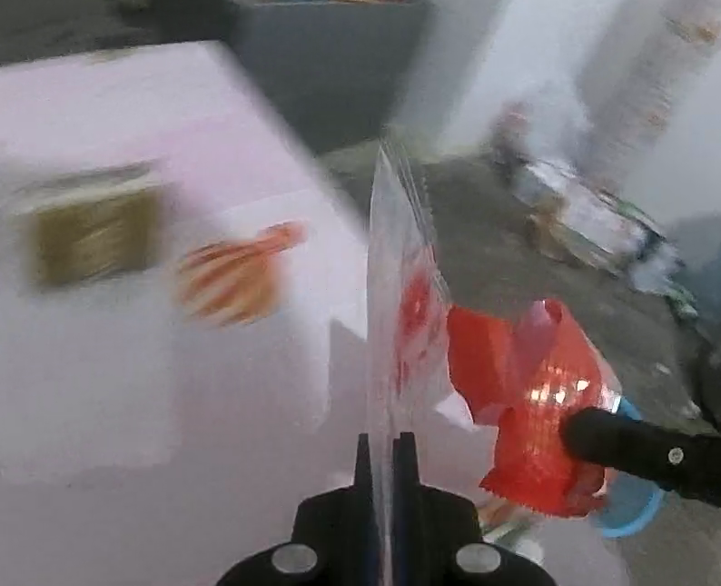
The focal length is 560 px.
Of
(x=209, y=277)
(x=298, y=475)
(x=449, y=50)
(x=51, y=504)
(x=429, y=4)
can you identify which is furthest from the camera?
(x=449, y=50)

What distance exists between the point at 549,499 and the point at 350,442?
0.105 metres

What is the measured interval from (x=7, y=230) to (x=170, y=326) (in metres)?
0.120

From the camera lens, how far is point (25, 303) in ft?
0.810

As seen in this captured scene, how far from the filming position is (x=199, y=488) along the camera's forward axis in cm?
21.7

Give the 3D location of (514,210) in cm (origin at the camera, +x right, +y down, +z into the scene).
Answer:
(40.8, -22.2, 143.5)

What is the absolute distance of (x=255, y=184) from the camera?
0.369m

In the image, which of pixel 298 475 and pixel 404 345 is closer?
pixel 404 345

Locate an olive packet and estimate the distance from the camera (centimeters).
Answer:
[95, 237], 25.9 centimeters

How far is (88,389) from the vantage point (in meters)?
0.230

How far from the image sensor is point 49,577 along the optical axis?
16.8cm

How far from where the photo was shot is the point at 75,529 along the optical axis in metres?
0.185

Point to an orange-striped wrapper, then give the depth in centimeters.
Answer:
[232, 278], 30.5 centimeters

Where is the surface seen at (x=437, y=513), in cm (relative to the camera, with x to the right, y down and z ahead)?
(1.3, 3.8, 9.0)

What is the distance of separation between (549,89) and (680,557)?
1.259m

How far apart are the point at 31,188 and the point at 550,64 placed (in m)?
1.570

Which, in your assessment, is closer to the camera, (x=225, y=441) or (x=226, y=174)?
(x=225, y=441)

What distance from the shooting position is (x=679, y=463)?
14.6 centimetres

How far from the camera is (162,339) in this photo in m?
0.263
